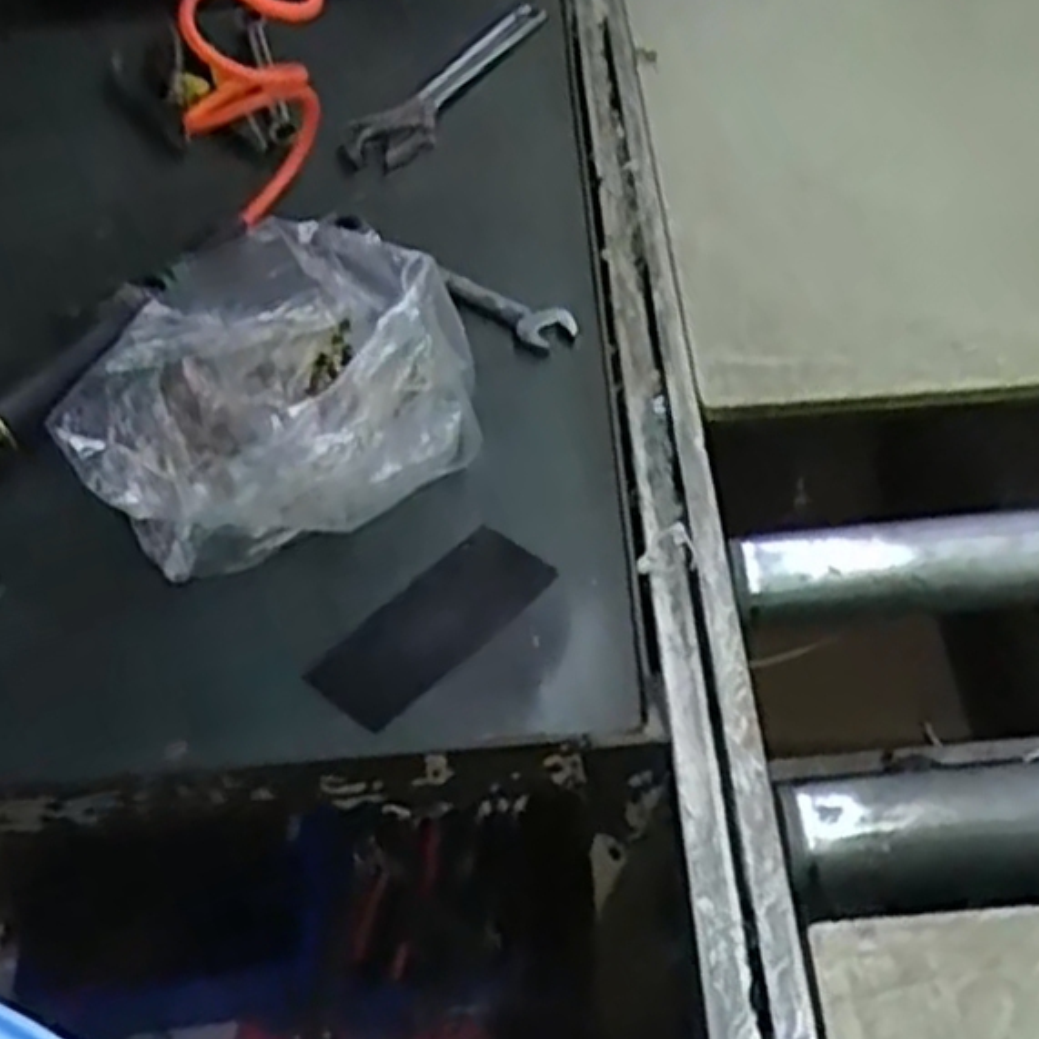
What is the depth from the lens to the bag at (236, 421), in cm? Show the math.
Opposite edges: (84, 484), (455, 304)
Physical size parallel to the image plane ≈ 20.9 cm
Size in the image = √((455 − 84)² + (484 − 304)²) = 412 px
Focal length ≈ 1300 px
Distance = focal length × physical size ÷ size in the image = 1300 × 20.9 ÷ 412 = 65.9 cm
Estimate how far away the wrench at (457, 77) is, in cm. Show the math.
Opposite edges: (346, 163), (548, 16)
Physical size parallel to the image plane ≈ 18.3 cm
Size in the image = √((548 − 346)² + (163 − 16)²) = 250 px
Distance = focal length × physical size ÷ size in the image = 1300 × 18.3 ÷ 250 = 95.2 cm
